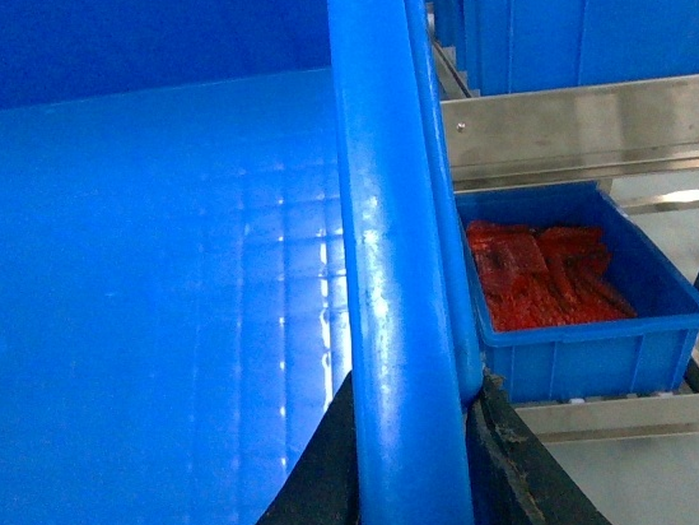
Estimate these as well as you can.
the rail at (600, 129) observed depth - 518 mm
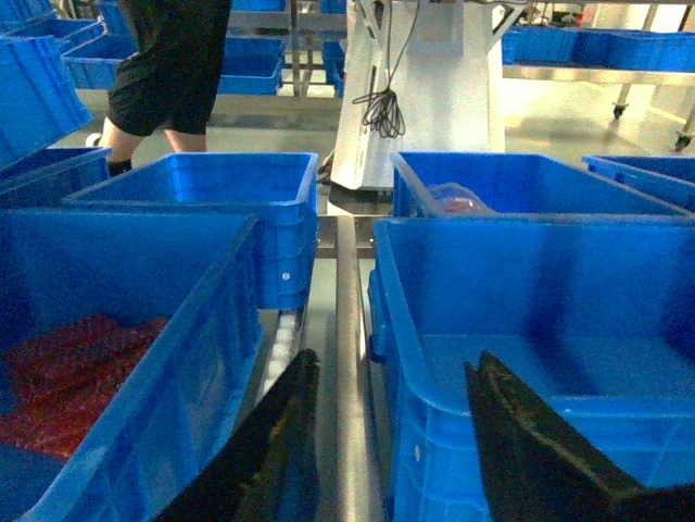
pixel (604, 373) observed depth - 518 mm
